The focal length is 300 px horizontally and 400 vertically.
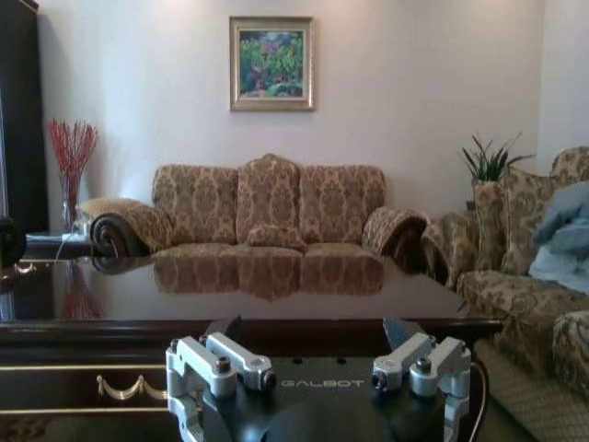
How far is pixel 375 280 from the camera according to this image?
121.1 cm

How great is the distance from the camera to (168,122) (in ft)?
9.41

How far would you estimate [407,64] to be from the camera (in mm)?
2871

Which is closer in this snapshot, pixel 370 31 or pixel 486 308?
pixel 486 308

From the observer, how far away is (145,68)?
9.297 ft

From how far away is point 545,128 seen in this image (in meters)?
2.86

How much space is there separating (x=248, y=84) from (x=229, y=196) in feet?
2.85

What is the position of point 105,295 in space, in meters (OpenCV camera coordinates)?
(-0.654, 0.180, 1.016)

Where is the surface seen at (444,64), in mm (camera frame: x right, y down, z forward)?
(1433, -1160, 2877)

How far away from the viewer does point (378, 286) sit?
111.9 centimetres

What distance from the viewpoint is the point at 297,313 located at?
0.87 metres

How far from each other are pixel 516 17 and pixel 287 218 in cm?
266.0

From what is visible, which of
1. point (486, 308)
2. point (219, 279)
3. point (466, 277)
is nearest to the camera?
point (219, 279)

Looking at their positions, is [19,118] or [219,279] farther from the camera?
[19,118]

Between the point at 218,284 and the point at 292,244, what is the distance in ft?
3.49

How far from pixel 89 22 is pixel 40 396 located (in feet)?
9.58

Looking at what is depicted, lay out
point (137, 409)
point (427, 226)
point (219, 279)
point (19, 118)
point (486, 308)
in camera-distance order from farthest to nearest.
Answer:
point (19, 118)
point (427, 226)
point (486, 308)
point (219, 279)
point (137, 409)

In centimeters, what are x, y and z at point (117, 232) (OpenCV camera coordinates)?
(-121.2, 3.8, 201.0)

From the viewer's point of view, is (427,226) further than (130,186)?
No

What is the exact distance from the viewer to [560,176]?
5.576 feet

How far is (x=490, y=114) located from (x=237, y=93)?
2464 mm

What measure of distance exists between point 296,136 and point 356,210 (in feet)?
2.68

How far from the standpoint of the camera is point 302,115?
2886 mm
